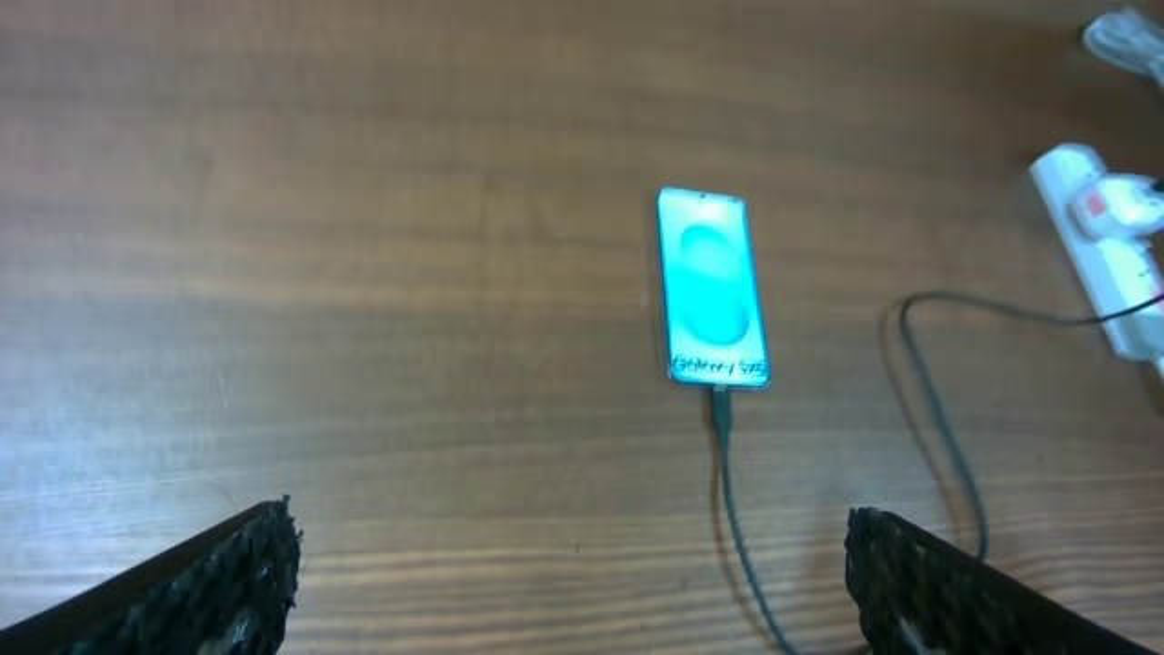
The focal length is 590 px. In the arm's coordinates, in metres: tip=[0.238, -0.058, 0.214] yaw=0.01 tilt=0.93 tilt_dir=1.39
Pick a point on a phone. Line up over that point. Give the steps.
Phone: at (717, 342)
Where the gripper would land: (469, 587)
Offset right in the image ≈ 0.146 m
Offset up in the image ≈ 0.149 m
Image right, in the arm's axes = (cos(yaw), sin(yaw)) = (cos(0.01), sin(0.01)) = (1.000, 0.010)
Image up, in the arm's axes = (-sin(yaw), cos(yaw)) = (-0.010, 1.000)
Move = offset right × image right + offset up × image up = 0.146 × (1.000, 0.010) + 0.149 × (-0.010, 1.000) = (0.145, 0.150) m
New position = tip + move = (0.238, -0.058) + (0.145, 0.150) = (0.383, 0.092) m
Distance to move = √(0.145² + 0.150²) = 0.209 m
Lined up already (within 0.02 m)? 0.209 ≥ 0.02, so no
